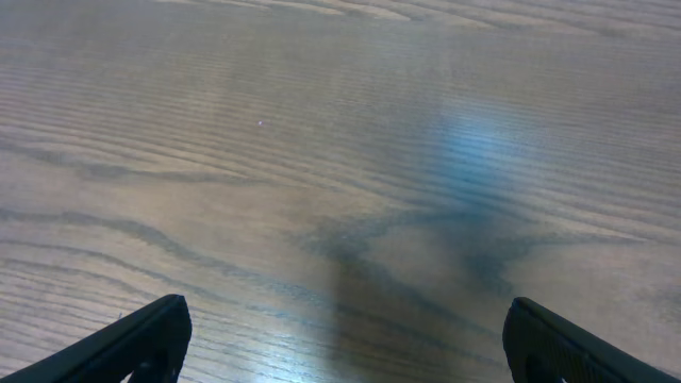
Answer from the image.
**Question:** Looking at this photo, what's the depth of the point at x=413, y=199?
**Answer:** 23.9 centimetres

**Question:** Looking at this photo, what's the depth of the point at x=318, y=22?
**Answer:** 32.1 centimetres

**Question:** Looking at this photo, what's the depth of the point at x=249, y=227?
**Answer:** 24.0 centimetres

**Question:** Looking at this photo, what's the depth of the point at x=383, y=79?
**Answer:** 28.6 centimetres

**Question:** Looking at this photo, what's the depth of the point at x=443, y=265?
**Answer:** 21.8 centimetres

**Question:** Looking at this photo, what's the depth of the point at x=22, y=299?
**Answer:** 23.1 centimetres

